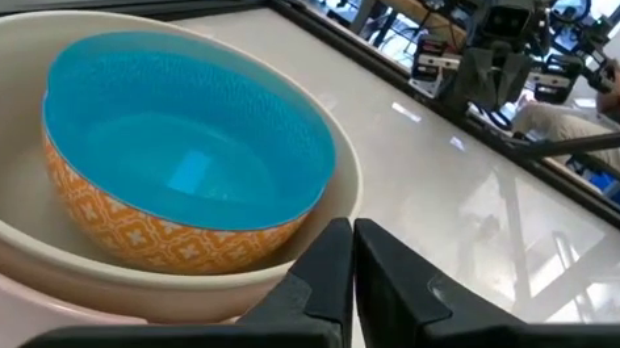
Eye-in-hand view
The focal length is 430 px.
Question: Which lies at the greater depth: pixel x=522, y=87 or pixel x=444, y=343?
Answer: Pixel x=522, y=87

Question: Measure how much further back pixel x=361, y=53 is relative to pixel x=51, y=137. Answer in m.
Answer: 0.593 m

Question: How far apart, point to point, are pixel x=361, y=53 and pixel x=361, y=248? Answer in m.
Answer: 0.698 m

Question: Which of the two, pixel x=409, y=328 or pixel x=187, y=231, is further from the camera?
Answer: Pixel x=187, y=231

